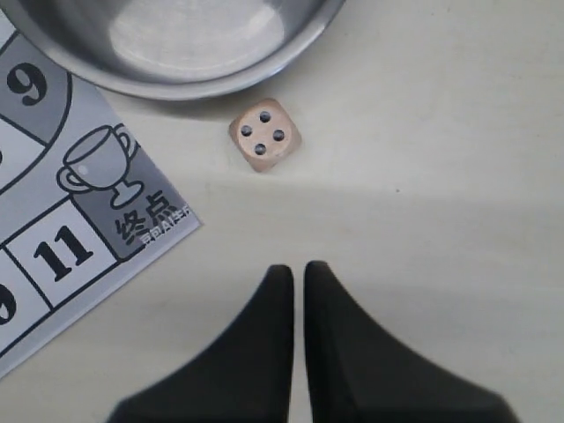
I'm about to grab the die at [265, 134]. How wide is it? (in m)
0.03 m.
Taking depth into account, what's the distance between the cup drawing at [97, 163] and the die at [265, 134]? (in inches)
4 in.
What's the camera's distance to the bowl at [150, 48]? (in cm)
24 cm.
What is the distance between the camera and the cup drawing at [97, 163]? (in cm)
24 cm.
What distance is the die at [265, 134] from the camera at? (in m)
0.21 m.
